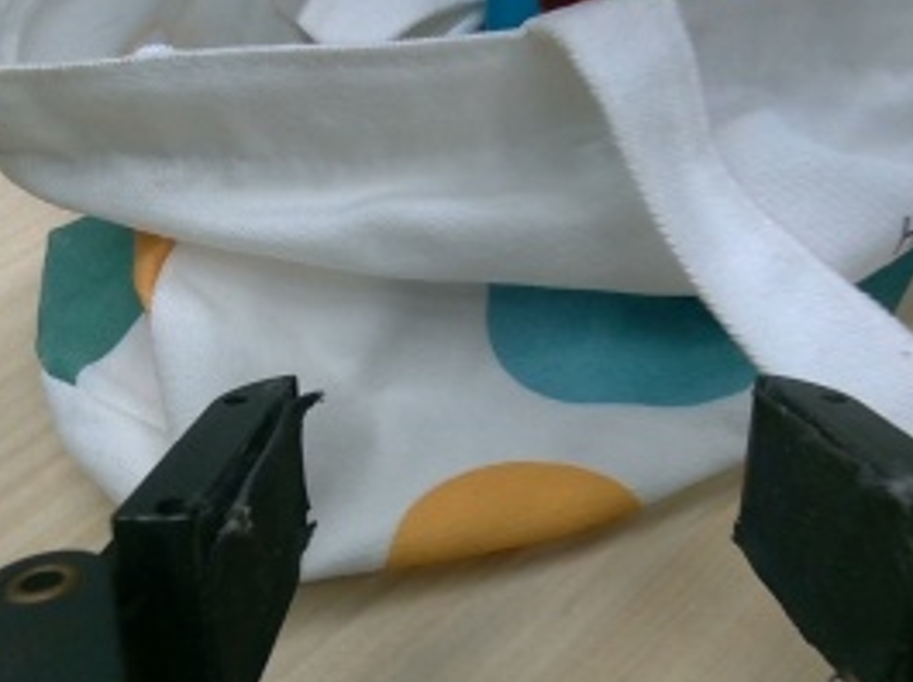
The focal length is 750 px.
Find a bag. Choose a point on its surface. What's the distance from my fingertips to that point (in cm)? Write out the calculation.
Where the fingertips would meet: at (528, 422), depth ≈ 11.4 cm
Bag: at (432, 215), depth ≈ 14.4 cm
Forward = object depth - fingertip depth = 14.4 - 11.4 = 3.0 cm
Right of the fingertips ≈ -1.6 cm
Down from the fingertips ≈ -3.8 cm
Distance = √(forward² + right² + down²) = √(3.0² + (-1.6)² + (-3.8)²) = 5.1 cm
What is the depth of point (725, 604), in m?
0.149
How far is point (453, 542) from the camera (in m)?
0.146
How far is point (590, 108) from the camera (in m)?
0.131
